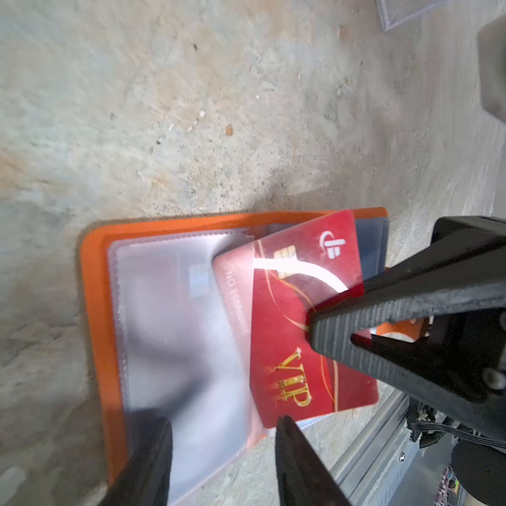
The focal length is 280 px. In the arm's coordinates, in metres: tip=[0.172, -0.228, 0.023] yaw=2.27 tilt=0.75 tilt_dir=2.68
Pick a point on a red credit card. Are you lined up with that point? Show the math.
Red credit card: at (297, 269)
Going straight down, the gripper lands at: (193, 410)
Gap right in the image ≈ 0.038 m
Gap up in the image ≈ 0.047 m
Image right, in the arm's axes = (cos(yaw), sin(yaw)) = (cos(2.27), sin(2.27)) = (-0.644, 0.765)
Image up, in the arm's axes = (-sin(yaw), cos(yaw)) = (-0.765, -0.644)
Move = gap right × image right + gap up × image up = 0.038 × (-0.644, 0.765) + 0.047 × (-0.765, -0.644) = (-0.060, -0.001) m
Target = tip + move = (0.172, -0.228) + (-0.060, -0.001) = (0.112, -0.229) m
Distance to move = √((-0.060)² + (-0.001)²) = 0.060 m
Lined up (within 0.02 m)? 0.060 ≥ 0.02, so no
